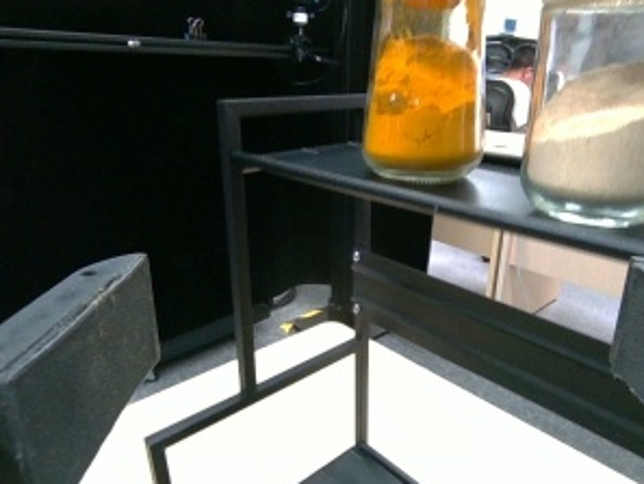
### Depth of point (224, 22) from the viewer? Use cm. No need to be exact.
Roughly 139 cm.

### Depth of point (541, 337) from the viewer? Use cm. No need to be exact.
Roughly 27 cm.

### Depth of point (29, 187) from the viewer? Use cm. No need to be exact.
Roughly 112 cm.

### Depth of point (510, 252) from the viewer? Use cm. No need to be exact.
Roughly 174 cm.

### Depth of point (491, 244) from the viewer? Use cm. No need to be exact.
Roughly 183 cm.

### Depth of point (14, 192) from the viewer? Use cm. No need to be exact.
Roughly 110 cm.

